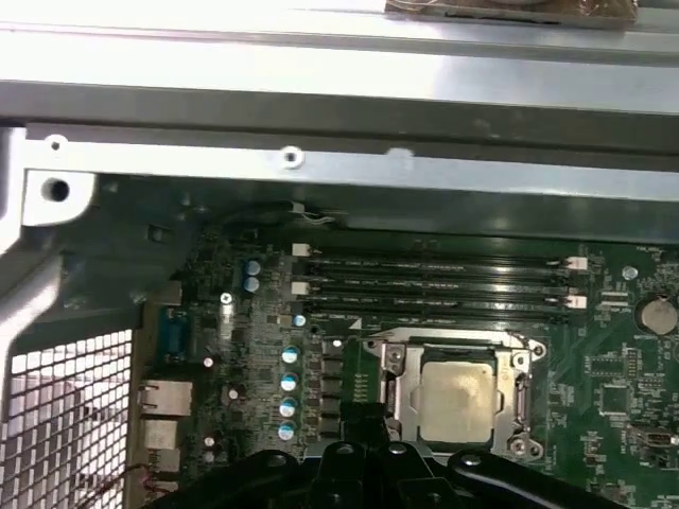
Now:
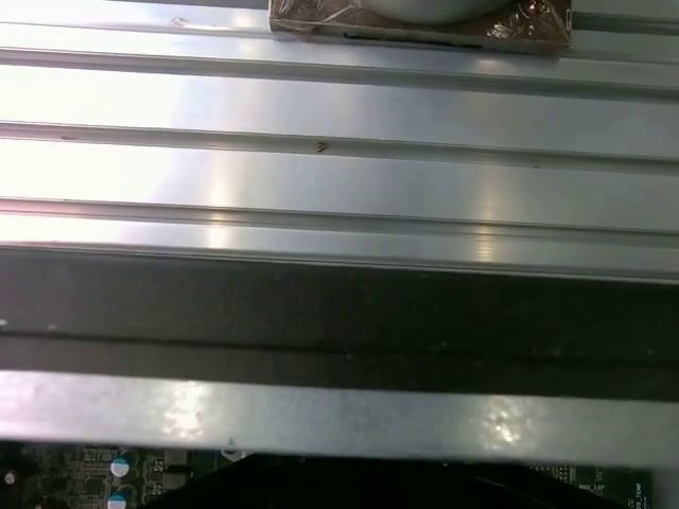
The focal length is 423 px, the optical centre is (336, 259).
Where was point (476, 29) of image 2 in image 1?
[559, 7]
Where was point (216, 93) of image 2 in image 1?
[340, 64]
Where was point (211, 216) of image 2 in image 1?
hidden
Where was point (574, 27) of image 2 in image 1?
[640, 5]
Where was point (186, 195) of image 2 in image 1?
hidden
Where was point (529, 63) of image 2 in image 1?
[599, 36]
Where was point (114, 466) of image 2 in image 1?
[284, 354]
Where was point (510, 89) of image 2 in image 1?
[582, 59]
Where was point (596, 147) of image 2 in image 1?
[655, 107]
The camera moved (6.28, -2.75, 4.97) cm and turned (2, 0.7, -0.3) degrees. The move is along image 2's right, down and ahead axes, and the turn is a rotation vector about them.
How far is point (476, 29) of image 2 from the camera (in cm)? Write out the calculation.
In image 1: (559, 7)
Lens distortion: small
Without the rotation = (559, 7) rotated by (-2, -0.7, 0.3) degrees = (549, 29)
Disparity in x = 549 - 476 = 73 px
Pixels from centre = 549 - 336 = 213 px
Depth = (focal length × move right - pixels from centre × move ahead) / disparity = (423 × 6.28 - 213 × 4.97) / 73 = (2656.44 - 1058.61) / 73 = 1597.83 / 73 = 21.9 cm
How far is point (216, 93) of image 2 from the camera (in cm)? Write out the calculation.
In image 1: (340, 64)
Lens distortion: small
Without the rotation = (340, 64) rotated by (-2, -0.7, 0.3) degrees = (336, 82)
Disparity in x = 336 - 216 = 120 px
Pixels from centre = 336 - 336 = 0 px
Depth = (focal length × move right - pixels from centre × move ahead) / disparity = (423 × 6.28 - 0 × 4.97) / 120 = (2656.44 - 0) / 120 = 2656.44 / 120 = 22.1 cm
